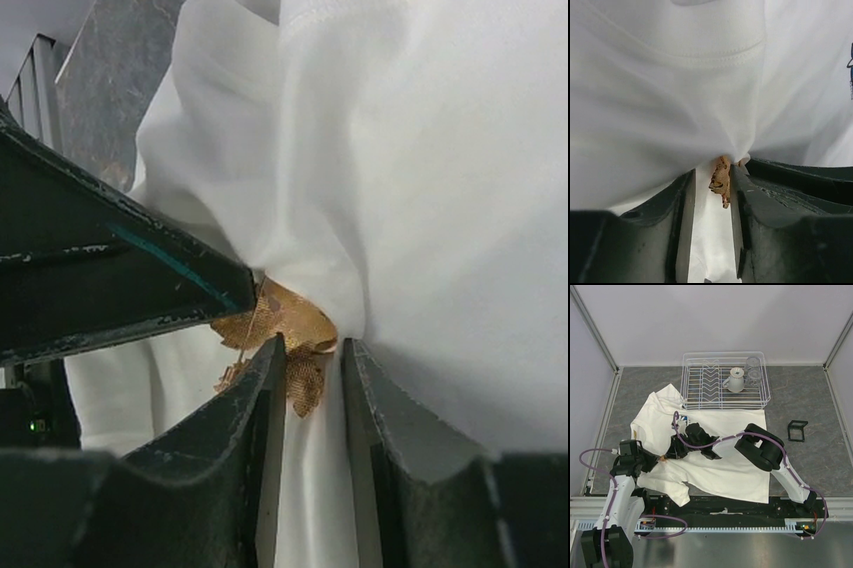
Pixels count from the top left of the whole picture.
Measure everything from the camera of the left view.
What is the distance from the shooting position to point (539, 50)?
0.123m

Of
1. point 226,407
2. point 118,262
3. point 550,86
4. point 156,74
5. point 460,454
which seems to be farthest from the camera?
point 156,74

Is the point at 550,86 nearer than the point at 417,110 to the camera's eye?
Yes

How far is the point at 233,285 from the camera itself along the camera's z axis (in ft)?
0.504

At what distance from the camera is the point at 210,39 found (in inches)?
7.90

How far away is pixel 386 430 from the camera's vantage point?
0.084m

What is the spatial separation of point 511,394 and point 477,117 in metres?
0.068

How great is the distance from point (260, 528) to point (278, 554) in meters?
0.030

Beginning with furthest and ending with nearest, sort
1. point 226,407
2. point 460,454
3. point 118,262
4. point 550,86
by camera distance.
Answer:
point 118,262 → point 550,86 → point 226,407 → point 460,454

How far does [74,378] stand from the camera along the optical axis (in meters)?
0.233

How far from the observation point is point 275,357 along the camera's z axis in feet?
0.423

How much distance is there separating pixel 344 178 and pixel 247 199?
3.6 centimetres

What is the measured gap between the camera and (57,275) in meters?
0.140

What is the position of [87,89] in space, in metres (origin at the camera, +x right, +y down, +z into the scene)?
(-0.120, -0.119, 0.341)

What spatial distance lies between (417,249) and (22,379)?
0.806 feet

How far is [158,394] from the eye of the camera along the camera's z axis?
226 mm

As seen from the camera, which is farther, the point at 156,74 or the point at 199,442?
the point at 156,74

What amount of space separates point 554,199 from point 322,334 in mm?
69

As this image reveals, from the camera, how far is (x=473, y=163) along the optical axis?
0.436ft

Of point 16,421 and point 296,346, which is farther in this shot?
point 16,421

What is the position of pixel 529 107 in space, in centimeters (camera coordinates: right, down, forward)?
(5.7, -4.1, 12.3)

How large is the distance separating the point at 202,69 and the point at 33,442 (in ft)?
0.653

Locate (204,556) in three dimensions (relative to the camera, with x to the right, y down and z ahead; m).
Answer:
(-0.008, 0.026, 0.053)
